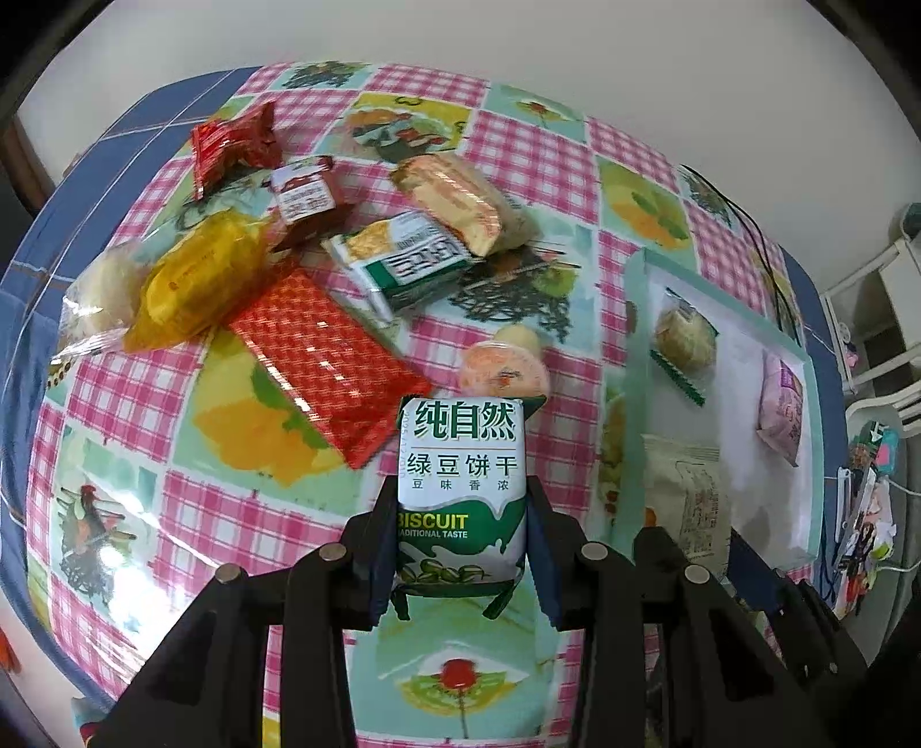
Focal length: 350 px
Question: camera to the green-and-white carton-like pack located at <461, 450> distance pls
No need to be exact.
Answer: 11 cm.

Question: I'd like to know the width of the green-and-white carton-like pack located at <461, 450>. No need to be exact.
Answer: 4 cm.

